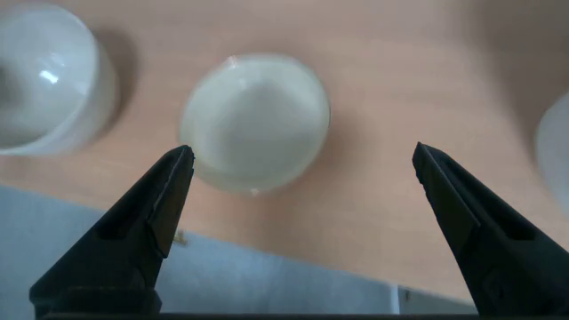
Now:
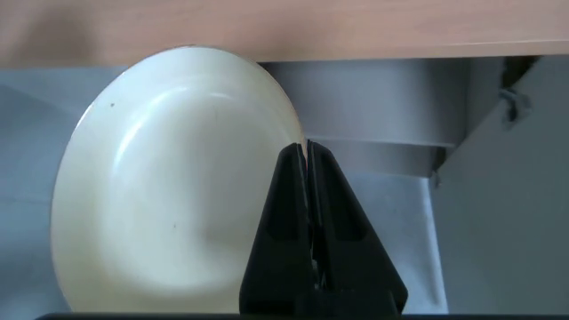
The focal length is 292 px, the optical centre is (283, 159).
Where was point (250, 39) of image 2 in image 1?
[224, 225]
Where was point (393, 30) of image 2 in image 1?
[384, 256]
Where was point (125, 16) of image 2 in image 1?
[89, 152]
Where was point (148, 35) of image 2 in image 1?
[109, 185]
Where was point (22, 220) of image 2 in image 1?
out of view
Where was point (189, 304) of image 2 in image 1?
out of view
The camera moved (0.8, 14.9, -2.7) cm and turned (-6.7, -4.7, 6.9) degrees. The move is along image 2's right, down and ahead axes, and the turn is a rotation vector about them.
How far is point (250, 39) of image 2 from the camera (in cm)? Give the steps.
Same point in image 1: (224, 225)
Lens distortion: small
With the camera's turn undone = (224, 225) rotated by (6.7, 4.7, -6.9) degrees = (256, 194)
Disparity in y = 194 − 39 = 155 px
Pixels from centre = 194 − 159 = 35 px
Depth = (focal length × move down − pixels from centre × move ahead) / disparity = (292 × 14.9 − 35 × (-2.7)) / 155 = (4350.8 − (-94.5)) / 155 = 4445.3 / 155 = 28.7 cm
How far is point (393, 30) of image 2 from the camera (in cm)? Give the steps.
Same point in image 1: (384, 256)
Lens distortion: small
With the camera's turn undone = (384, 256) rotated by (6.7, 4.7, -6.9) degrees = (417, 208)
Disparity in y = 208 − 30 = 178 px
Pixels from centre = 208 − 159 = 49 px
Depth = (focal length × move down − pixels from centre × move ahead) / disparity = (292 × 14.9 − 49 × (-2.7)) / 178 = (4350.8 − (-132.3)) / 178 = 4483.1 / 178 = 25.2 cm
